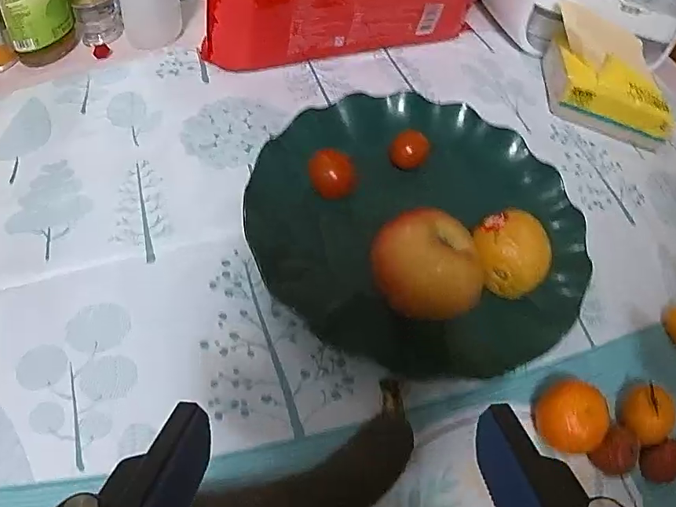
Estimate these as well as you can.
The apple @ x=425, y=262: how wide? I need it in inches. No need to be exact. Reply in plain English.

The physical width of the apple @ x=425, y=262 comes out to 2 inches.

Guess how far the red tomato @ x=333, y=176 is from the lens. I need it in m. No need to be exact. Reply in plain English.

The red tomato @ x=333, y=176 has a depth from the camera of 0.32 meters.

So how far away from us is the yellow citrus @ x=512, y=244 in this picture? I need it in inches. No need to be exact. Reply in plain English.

The yellow citrus @ x=512, y=244 lies at roughly 11 inches from the camera.

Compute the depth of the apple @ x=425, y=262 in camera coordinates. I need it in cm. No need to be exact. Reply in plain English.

The apple @ x=425, y=262 lies at roughly 25 centimeters from the camera.

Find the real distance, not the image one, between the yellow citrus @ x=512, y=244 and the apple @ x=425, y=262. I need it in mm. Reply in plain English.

The Euclidean distance from the yellow citrus @ x=512, y=244 to the apple @ x=425, y=262 measures 67 millimeters.

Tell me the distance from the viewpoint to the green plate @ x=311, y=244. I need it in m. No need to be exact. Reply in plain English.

Along the camera's viewing axis, the green plate @ x=311, y=244 is 0.31 meters out.

